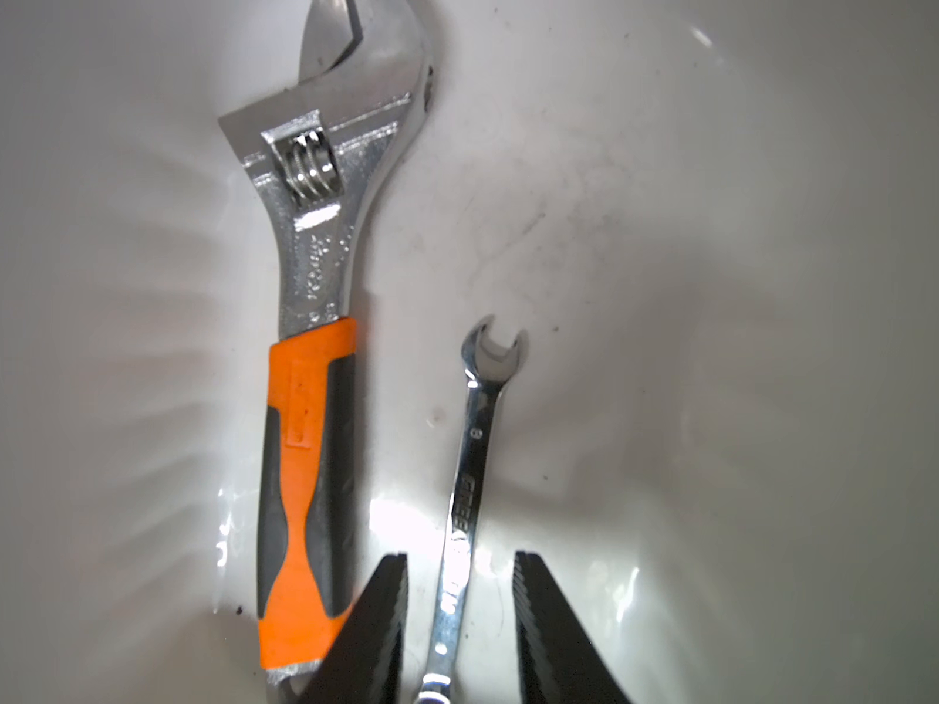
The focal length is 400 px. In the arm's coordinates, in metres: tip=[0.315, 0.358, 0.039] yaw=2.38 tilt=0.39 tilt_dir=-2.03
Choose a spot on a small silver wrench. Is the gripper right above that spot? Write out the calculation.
Small silver wrench: at (472, 463)
Where the gripper would land: (465, 525)
Error right in the image ≈ 0.002 m
Error up in the image ≈ 0.017 m
Image right, in the arm's axes = (cos(yaw), sin(yaw)) = (cos(2.38), sin(2.38)) = (-0.724, 0.690)
Image up, in the arm's axes = (-sin(yaw), cos(yaw)) = (-0.690, -0.724)
Move = error right × image right + error up × image up = 0.002 × (-0.724, 0.690) + 0.017 × (-0.690, -0.724) = (-0.013, -0.011) m
Target = tip + move = (0.315, 0.358) + (-0.013, -0.011) = (0.302, 0.347) m
Distance to move = √((-0.013)² + (-0.011)²) = 0.017 m
Lined up (within 0.02 m)? 0.017 < 0.02, so yes
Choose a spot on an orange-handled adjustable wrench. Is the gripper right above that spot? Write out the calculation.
Orange-handled adjustable wrench: at (313, 293)
Where the gripper would land: (465, 525)
Error right in the image ≈ -0.040 m
Error up in the image ≈ 0.062 m
Image right, in the arm's axes = (cos(yaw), sin(yaw)) = (cos(2.38), sin(2.38)) = (-0.724, 0.690)
Image up, in the arm's axes = (-sin(yaw), cos(yaw)) = (-0.690, -0.724)
Move = error right × image right + error up × image up = -0.040 × (-0.724, 0.690) + 0.062 × (-0.690, -0.724) = (-0.014, -0.072) m
Target = tip + move = (0.315, 0.358) + (-0.014, -0.072) = (0.301, 0.286) m
Distance to move = √((-0.014)² + (-0.072)²) = 0.073 m
Lined up (within 0.02 m)? 0.073 ≥ 0.02, so no
